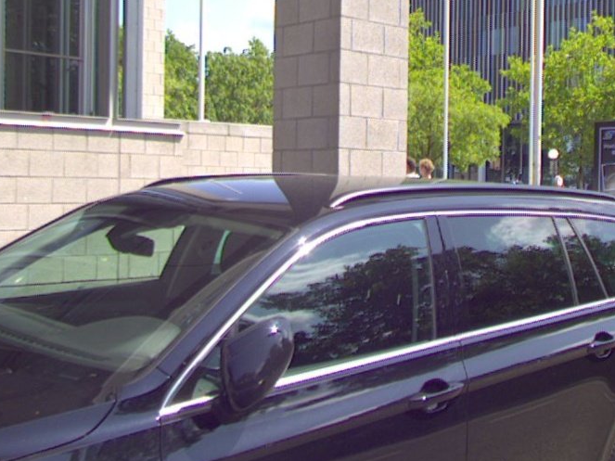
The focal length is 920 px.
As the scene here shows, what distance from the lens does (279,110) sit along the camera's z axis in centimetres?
612

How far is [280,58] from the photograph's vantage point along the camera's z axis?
6098 millimetres

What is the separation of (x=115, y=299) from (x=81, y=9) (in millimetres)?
4572

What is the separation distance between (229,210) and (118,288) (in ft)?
3.81

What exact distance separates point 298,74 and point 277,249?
356cm

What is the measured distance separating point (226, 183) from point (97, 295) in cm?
84

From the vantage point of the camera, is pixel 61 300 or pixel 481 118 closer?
pixel 61 300

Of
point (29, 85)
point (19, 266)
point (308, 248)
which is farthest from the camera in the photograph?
point (29, 85)

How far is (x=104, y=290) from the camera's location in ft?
12.5

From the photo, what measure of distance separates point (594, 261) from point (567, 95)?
46.6 m

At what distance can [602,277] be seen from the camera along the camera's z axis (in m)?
3.74

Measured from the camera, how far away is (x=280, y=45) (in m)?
6.09

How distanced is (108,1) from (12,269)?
6.04 m

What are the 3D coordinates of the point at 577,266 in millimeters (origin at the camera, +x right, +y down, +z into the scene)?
(1007, 129, 3453)

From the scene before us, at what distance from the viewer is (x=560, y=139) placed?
47145 millimetres

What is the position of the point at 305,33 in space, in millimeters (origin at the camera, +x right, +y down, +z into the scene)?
(-16, -1226, 5916)

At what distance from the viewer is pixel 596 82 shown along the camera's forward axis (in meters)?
47.9

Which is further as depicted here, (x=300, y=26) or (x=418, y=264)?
(x=300, y=26)

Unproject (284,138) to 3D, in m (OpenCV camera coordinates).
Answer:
(-0.15, -0.59, 6.08)

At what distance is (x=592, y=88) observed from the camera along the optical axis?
46839mm

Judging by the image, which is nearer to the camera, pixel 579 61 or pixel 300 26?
pixel 300 26

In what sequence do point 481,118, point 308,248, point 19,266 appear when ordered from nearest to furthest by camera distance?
point 308,248
point 19,266
point 481,118

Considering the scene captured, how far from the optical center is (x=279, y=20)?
610cm
